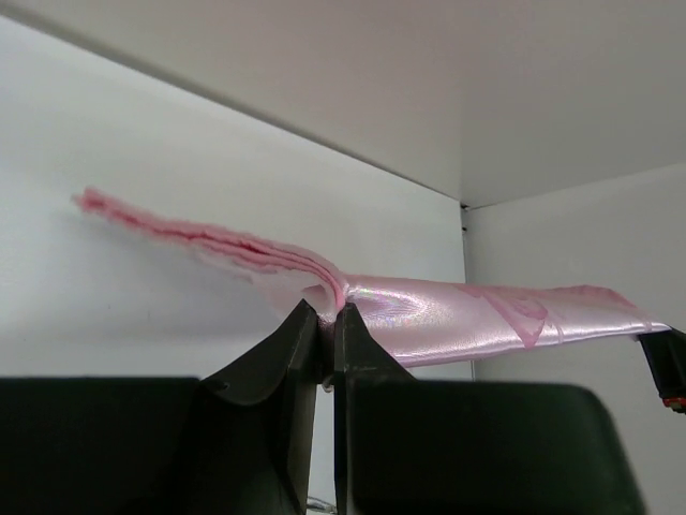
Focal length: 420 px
### What's the camera's distance to the point at <0, 353>?
40.5 cm.

### Give me the range from the camera to the point at <247, 111>.
64.6 cm.

### Check whether the point at <656, 353> lies at a greater depth than the point at <269, 209>.
No.

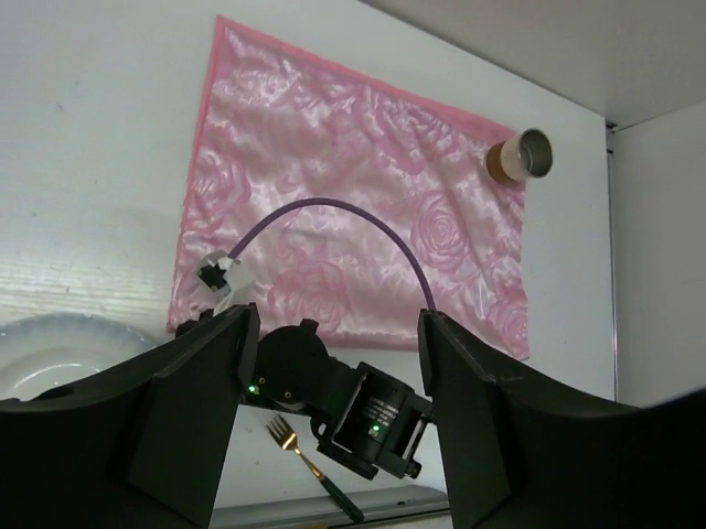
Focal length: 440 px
### What's the camera's distance to the point at <485, 54>?
74.7 cm.

### Give me the range from the camera to the point at <608, 457>.
4.8 cm.

### Check whether the point at <184, 153> lies at a greater depth than the point at <244, 315>.
Yes.

